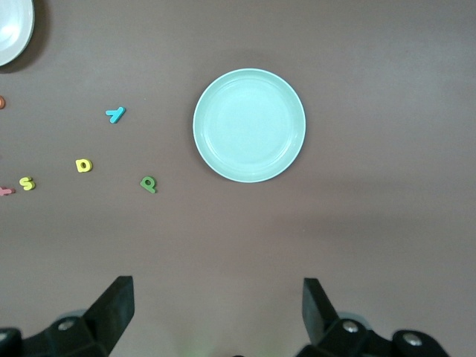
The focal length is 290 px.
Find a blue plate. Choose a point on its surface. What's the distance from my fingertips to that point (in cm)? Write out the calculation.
Where the fingertips would meet: pixel (220, 284), depth ≈ 16.4 cm
Blue plate: pixel (248, 118), depth ≈ 52.4 cm
Forward = object depth - fingertip depth = 52.4 - 16.4 = 36.0 cm
Right of the fingertips ≈ 2.7 cm
Down from the fingertips ≈ -17.1 cm
Total distance = √(forward² + right² + down²) = √(36.0² + 2.7² + (-17.1)²) = 39.9 cm
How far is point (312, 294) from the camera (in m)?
0.130
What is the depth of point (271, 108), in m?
0.520
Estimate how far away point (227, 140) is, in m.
0.532
